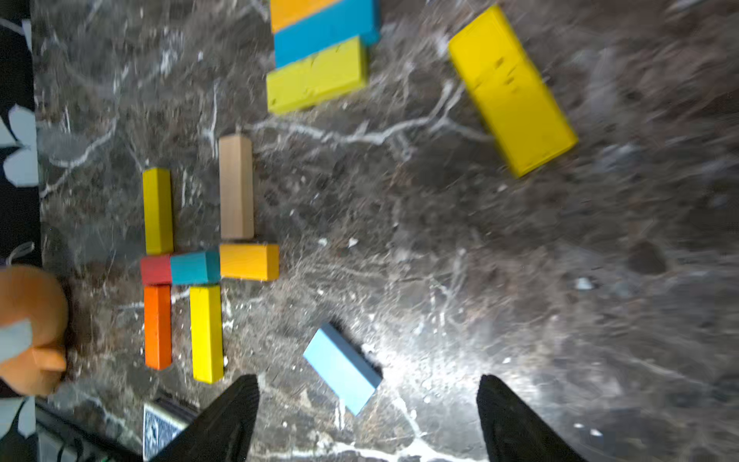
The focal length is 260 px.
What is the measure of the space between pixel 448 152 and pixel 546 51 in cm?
7.5

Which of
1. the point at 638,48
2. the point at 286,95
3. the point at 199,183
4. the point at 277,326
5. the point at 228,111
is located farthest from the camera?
the point at 199,183

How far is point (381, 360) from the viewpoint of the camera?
0.201 metres

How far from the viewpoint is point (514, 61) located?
0.150 meters

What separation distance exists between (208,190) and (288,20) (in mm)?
173

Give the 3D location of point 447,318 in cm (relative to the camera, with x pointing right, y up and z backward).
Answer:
(5.7, -5.2, -18.0)

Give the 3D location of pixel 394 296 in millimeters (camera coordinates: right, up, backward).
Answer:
(22, -41, -195)

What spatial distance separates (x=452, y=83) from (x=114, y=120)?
1.462 feet

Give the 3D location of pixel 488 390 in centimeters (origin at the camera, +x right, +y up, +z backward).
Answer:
(4.1, -4.8, -8.8)

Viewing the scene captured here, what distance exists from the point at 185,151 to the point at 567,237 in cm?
36.4

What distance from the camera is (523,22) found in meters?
0.160

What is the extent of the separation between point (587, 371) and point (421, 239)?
119mm

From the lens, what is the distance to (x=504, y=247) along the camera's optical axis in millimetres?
165

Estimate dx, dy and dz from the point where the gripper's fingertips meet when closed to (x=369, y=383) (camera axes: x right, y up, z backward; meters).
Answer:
(0.002, -0.049, -0.094)

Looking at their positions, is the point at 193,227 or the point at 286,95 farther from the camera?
the point at 193,227

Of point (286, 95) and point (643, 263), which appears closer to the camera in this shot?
point (643, 263)

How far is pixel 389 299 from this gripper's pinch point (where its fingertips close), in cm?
10.3

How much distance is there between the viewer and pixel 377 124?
198 mm

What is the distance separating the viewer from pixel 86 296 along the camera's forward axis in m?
0.400

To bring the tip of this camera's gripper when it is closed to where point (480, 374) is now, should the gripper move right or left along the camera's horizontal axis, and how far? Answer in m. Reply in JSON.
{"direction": "right", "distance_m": 0.076}

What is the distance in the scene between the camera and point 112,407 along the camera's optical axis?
373 millimetres

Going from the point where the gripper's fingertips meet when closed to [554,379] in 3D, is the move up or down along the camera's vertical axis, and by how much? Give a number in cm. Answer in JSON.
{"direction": "down", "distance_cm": 2.9}

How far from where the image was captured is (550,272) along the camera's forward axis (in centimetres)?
15.5

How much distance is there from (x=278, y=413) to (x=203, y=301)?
0.413 ft

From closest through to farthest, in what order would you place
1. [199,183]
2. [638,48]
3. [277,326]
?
1. [638,48]
2. [277,326]
3. [199,183]

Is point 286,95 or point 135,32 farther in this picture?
point 135,32

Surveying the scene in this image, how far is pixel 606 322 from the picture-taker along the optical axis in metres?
0.145
